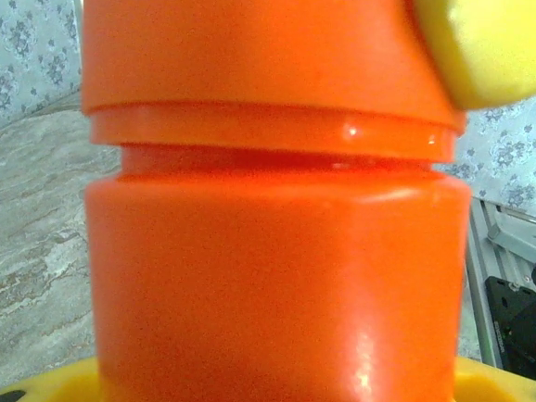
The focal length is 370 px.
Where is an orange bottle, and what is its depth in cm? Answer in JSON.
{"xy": [275, 229], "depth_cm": 4.3}
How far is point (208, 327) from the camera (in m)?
0.046
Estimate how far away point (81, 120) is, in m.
0.592
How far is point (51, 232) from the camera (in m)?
0.410
